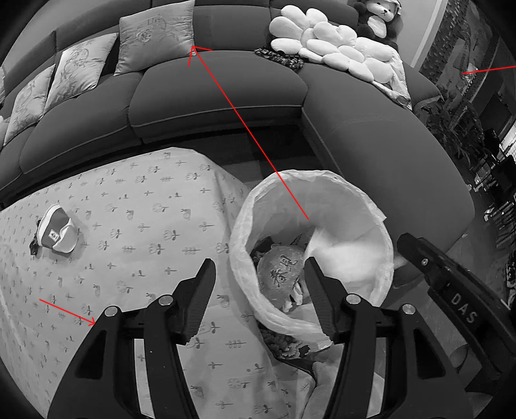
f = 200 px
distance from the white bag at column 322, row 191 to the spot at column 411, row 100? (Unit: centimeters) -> roughly 111.4 centimetres
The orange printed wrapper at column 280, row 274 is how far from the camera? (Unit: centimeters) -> roughly 36.6 centimetres
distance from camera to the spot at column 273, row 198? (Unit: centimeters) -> roughly 32.4 centimetres
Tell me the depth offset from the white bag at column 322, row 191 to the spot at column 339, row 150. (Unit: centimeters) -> roughly 22.5 centimetres
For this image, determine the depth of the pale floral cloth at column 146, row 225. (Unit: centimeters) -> roughly 26.6 centimetres
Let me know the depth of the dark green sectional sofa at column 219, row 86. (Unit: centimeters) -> roughly 60.8 centimetres
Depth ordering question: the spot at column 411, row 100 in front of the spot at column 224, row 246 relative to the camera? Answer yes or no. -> no
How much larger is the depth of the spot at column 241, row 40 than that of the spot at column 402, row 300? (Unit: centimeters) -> roughly 12.4 centimetres
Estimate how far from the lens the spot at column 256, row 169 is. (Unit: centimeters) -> roughly 93.8 centimetres
